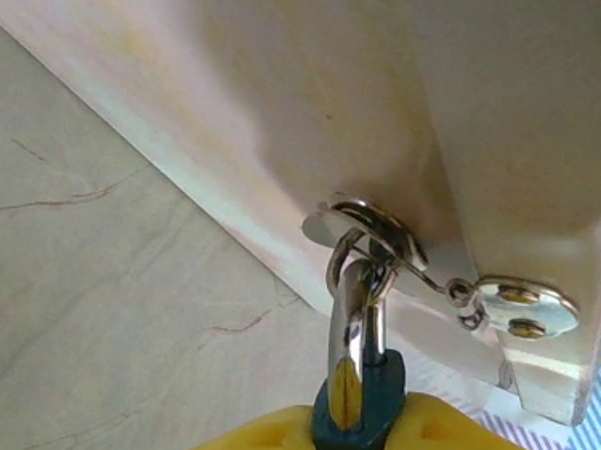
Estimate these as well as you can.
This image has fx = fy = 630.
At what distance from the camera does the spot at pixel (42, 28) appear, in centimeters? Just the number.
8.2
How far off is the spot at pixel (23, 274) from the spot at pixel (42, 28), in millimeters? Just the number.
44
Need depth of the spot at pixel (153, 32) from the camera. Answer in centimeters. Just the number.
6.8
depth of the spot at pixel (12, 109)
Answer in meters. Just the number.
0.097
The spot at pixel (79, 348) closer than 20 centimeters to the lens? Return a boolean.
true
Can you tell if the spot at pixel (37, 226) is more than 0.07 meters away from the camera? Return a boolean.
true
